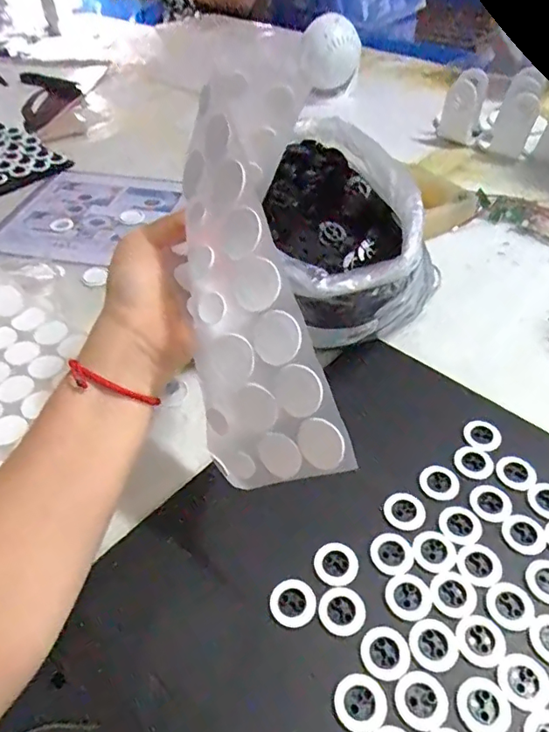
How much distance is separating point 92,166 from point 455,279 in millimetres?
566

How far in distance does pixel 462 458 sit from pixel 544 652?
138mm

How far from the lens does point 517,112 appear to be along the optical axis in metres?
0.731

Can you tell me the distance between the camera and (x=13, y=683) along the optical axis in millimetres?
310

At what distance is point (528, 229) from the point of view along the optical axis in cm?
63.6

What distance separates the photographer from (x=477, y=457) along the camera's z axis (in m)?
0.408

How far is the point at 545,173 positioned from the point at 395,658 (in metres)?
0.694

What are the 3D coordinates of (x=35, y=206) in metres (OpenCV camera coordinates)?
(-0.319, -0.213, 0.701)

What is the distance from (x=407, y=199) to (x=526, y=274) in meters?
0.248

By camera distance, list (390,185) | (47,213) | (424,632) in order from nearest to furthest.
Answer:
(424,632)
(390,185)
(47,213)

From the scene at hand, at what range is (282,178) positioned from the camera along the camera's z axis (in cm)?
49.1

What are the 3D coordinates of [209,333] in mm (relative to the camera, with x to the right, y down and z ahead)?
(-38, -19, 306)

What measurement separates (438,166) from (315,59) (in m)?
0.252

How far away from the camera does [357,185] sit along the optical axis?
49.7 centimetres

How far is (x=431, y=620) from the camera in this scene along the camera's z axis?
0.326 m

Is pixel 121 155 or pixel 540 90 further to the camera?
pixel 121 155

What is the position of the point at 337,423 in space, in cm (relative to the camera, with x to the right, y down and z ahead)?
(3.3, 3.0, 27.1)

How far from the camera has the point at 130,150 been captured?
0.819 metres

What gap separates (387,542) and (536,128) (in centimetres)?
64.7

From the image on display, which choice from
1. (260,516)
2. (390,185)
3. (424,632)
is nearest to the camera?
(424,632)

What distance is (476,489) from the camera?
0.388 m

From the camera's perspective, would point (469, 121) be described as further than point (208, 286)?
Yes
